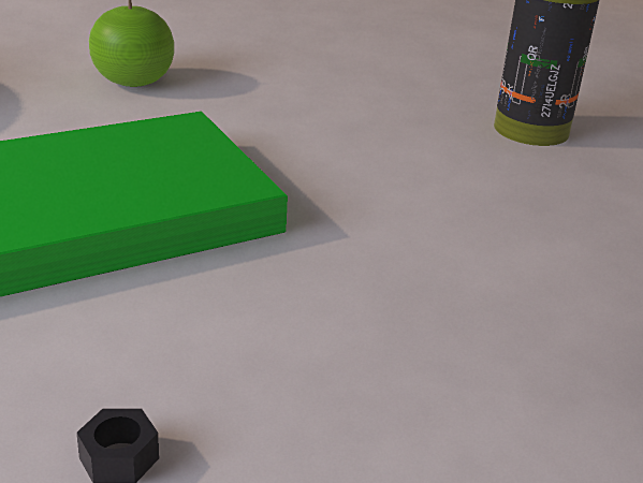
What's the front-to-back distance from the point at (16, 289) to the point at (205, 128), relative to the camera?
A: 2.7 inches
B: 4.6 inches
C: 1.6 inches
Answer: B: 4.6 inches
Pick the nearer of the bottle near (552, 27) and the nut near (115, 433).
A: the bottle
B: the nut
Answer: B: the nut
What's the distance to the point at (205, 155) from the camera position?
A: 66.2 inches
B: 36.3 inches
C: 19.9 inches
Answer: C: 19.9 inches
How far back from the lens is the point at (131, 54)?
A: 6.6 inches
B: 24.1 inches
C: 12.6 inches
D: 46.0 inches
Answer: B: 24.1 inches
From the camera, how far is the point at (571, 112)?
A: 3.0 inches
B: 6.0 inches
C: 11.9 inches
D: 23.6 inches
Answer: D: 23.6 inches
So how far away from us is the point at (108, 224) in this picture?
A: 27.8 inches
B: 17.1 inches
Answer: B: 17.1 inches
